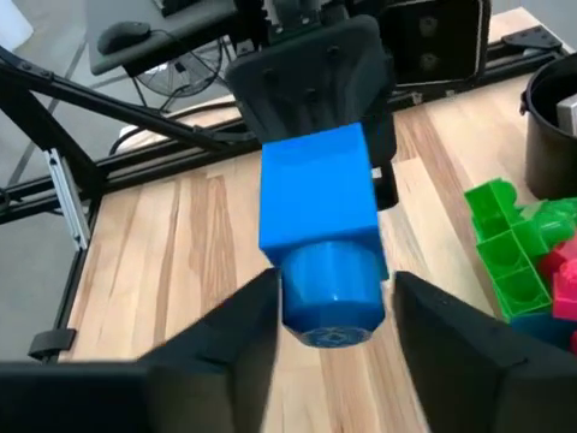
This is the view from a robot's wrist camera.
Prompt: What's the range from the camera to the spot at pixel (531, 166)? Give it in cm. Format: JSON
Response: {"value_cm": 41.5}

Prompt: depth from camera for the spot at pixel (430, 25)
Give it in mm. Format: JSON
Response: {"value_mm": 173}

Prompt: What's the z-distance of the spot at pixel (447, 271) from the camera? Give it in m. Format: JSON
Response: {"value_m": 0.410}

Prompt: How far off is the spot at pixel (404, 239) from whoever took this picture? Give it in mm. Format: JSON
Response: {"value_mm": 449}

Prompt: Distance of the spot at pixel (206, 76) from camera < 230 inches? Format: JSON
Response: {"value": true}

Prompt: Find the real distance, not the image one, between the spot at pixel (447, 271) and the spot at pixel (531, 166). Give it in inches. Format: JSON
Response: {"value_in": 5.8}

